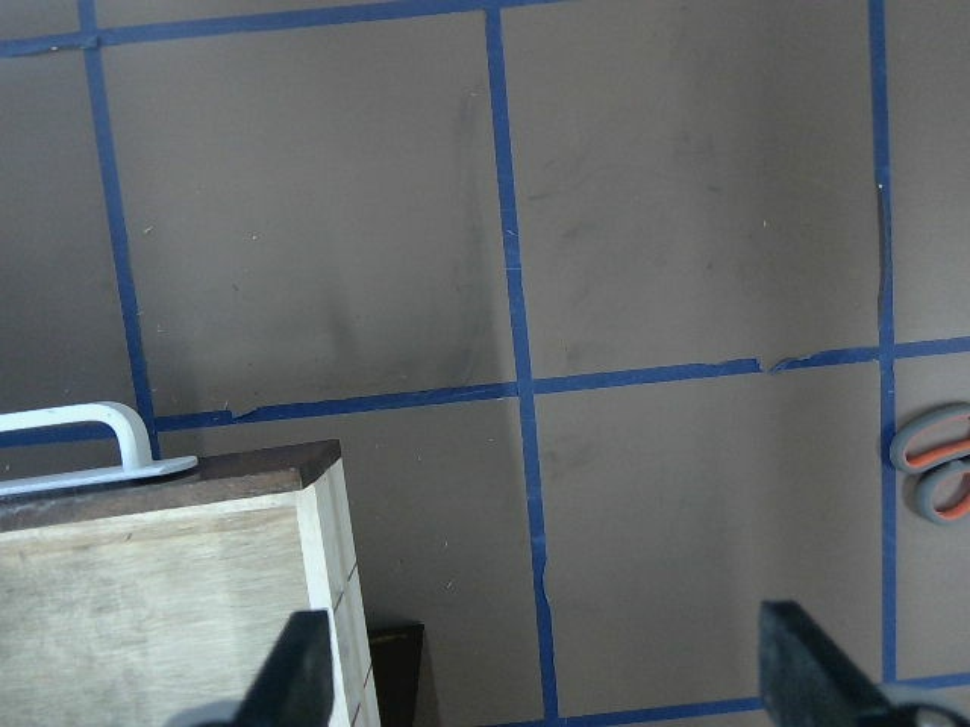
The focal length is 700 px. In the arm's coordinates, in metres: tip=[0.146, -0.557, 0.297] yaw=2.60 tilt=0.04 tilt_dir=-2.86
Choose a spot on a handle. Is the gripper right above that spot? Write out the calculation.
Handle: at (115, 415)
Going straight down, the gripper lands at: (497, 422)
Offset right in the image ~ -0.166 m
Offset up in the image ~ 0.032 m
Image right, in the arm's axes = (cos(yaw), sin(yaw)) = (cos(2.60), sin(2.60)) = (-0.857, 0.516)
Image up, in the arm's axes = (-sin(yaw), cos(yaw)) = (-0.516, -0.857)
Move = offset right * image right + offset up * image up = -0.166 * (-0.857, 0.516) + 0.032 * (-0.516, -0.857) = (0.126, -0.113) m
Goal = tip + move = (0.146, -0.557) + (0.126, -0.113) = (0.272, -0.670) m
Distance to move = sqrt(0.126**2 + (-0.113)**2) = 0.169 m
Lined up (within 0.02 m)? 0.169 >= 0.02, so no
